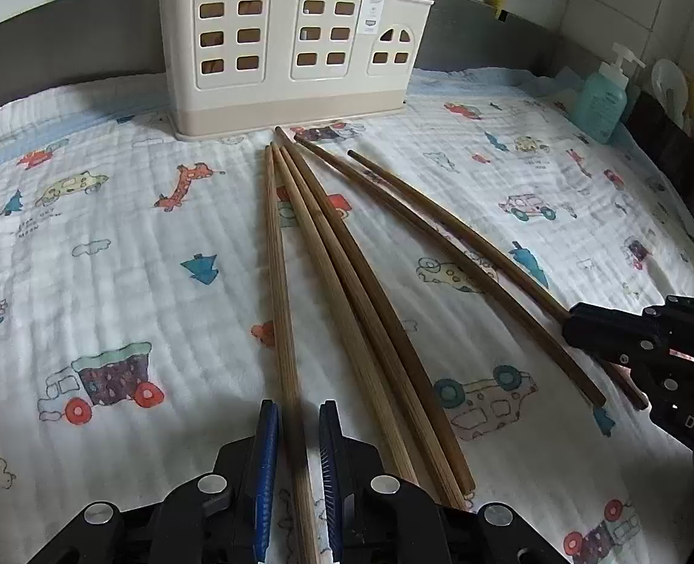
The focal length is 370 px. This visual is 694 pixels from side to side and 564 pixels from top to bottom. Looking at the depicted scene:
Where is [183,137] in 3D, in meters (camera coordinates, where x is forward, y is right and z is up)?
(0.220, -0.106, 0.100)

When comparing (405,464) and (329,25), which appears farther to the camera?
(329,25)

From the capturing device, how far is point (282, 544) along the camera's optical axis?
9.5cm

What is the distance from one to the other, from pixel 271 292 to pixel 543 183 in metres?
0.25

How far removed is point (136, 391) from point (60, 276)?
7.6 centimetres

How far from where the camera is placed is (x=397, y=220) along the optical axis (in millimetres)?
198

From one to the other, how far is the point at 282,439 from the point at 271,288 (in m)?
0.06

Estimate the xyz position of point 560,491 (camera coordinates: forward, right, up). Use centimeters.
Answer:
(11.9, 9.4, -8.3)

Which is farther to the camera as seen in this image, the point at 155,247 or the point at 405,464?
the point at 155,247

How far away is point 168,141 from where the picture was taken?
0.22m

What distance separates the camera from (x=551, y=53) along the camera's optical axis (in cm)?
48.3

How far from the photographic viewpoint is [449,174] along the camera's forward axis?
0.790ft

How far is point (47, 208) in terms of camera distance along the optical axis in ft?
0.53

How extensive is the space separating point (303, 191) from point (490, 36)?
437 mm

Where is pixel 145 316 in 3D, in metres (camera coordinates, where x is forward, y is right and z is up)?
(0.135, -0.081, -0.013)

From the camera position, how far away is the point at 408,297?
166mm

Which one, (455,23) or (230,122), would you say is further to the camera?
(455,23)

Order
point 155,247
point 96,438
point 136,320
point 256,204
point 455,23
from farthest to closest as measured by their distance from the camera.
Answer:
1. point 455,23
2. point 256,204
3. point 155,247
4. point 136,320
5. point 96,438

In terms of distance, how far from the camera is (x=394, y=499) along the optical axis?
0.223ft

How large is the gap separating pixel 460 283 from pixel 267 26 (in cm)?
18.4

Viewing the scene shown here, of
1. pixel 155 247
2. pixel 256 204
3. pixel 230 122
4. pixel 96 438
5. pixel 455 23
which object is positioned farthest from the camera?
pixel 455 23

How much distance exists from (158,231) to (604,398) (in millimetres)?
233

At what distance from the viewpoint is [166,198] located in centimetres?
18.0
